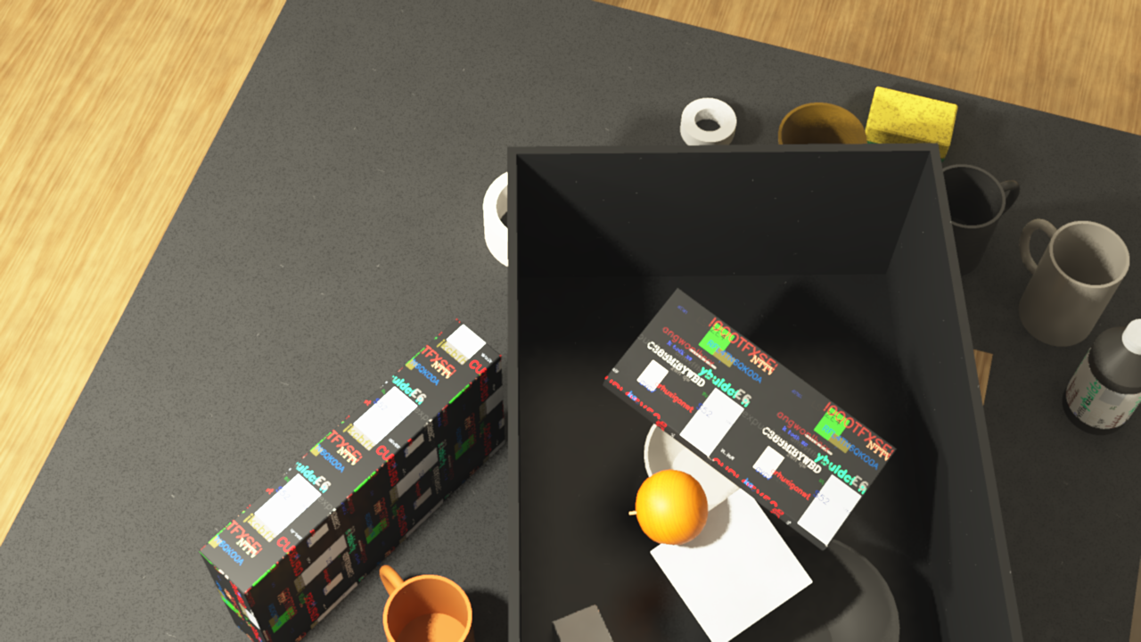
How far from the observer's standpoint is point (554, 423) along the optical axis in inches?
61.55

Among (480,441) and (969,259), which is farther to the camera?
(969,259)

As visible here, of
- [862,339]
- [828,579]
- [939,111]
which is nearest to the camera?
[828,579]

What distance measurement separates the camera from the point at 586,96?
177.1 centimetres

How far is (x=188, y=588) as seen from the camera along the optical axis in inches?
58.06

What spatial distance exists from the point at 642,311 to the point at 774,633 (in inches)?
14.24

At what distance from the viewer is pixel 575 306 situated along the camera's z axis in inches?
64.22

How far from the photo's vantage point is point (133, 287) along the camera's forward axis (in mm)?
2579

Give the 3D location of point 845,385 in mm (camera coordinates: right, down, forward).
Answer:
(276, 65, 1590)

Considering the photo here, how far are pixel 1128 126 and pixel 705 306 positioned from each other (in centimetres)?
145.6

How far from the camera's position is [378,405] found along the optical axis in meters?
1.373

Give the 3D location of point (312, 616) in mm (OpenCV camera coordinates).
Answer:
(-234, 268, 1438)

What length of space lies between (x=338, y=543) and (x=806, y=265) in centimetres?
57.4

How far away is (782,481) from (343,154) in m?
0.638

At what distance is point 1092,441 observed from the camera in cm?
156.7

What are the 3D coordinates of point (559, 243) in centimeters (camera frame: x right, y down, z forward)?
(-1.1, -7.7, 159.3)

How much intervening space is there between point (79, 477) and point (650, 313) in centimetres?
58.5

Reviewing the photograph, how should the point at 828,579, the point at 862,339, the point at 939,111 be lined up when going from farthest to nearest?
the point at 939,111
the point at 862,339
the point at 828,579

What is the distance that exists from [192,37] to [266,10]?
143 millimetres

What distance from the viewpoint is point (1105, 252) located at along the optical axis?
5.174 feet

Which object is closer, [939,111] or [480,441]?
[480,441]

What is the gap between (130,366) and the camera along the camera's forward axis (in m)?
1.591

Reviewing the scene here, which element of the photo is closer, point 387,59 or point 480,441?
point 480,441
